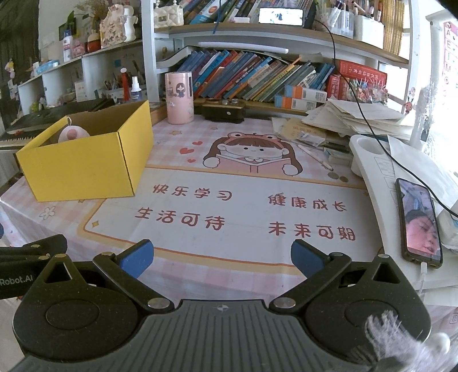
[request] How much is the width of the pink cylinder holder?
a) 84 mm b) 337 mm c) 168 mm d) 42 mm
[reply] a
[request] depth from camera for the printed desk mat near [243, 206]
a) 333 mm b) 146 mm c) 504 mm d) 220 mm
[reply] a
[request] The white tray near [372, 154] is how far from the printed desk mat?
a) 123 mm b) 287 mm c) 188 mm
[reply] b
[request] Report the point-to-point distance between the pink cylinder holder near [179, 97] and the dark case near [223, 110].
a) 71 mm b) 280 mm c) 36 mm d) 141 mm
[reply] d
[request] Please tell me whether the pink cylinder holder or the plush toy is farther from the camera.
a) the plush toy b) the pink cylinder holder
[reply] b
